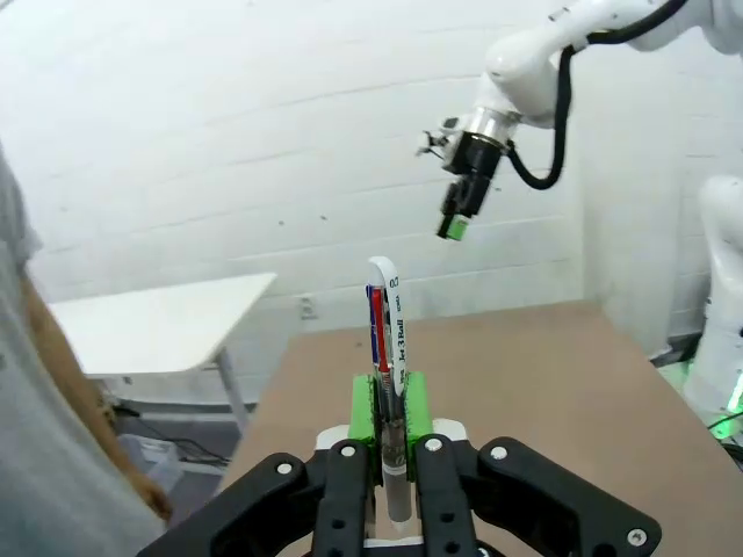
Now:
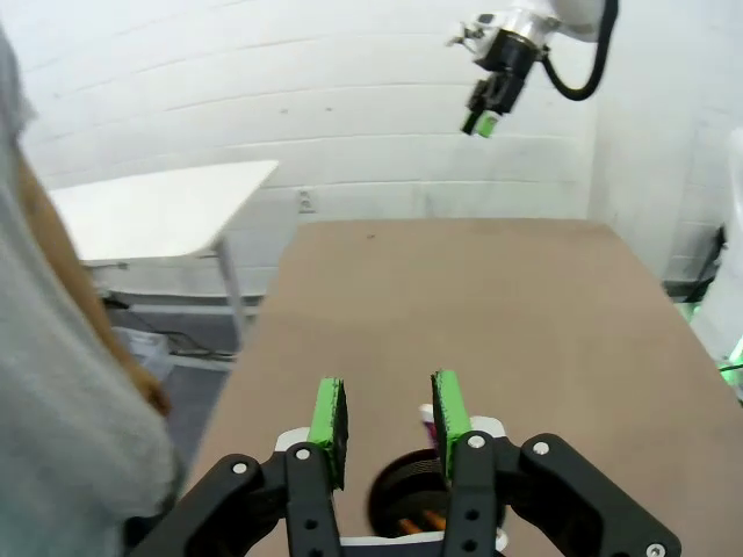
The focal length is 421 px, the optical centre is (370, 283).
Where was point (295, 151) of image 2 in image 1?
[292, 260]
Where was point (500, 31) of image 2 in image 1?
[464, 134]
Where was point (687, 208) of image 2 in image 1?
[683, 262]
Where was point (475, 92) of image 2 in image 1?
[447, 196]
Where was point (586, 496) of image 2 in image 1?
on the gripper
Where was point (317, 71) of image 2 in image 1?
[306, 180]
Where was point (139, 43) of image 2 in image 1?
[136, 158]
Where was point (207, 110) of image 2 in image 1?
[205, 224]
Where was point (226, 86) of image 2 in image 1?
[222, 199]
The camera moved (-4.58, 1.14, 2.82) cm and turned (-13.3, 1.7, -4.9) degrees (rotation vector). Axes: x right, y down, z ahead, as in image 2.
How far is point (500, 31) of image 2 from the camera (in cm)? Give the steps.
In image 1: (464, 134)
Lens distortion: too large to triangulate
Depth by eye ~ 54.2 cm
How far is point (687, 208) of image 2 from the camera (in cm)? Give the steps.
In image 1: (683, 262)
Lens distortion: too large to triangulate
Depth by eye ~ 159.2 cm
